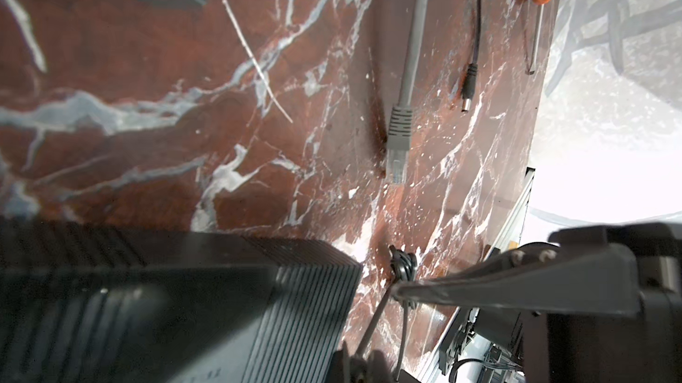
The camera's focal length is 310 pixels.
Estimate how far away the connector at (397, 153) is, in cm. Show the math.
True size: about 4.1 cm
Opposite edges: (394, 183), (402, 107)
Size in pixels = sqrt((402 - 394)^2 + (183 - 107)^2) = 76 px
Distance = focal length * true size / size in pixels = 310 * 4.1 / 76 = 16.7 cm
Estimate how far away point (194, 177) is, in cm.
9.8
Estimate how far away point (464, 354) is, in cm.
48.5
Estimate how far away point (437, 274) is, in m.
0.32
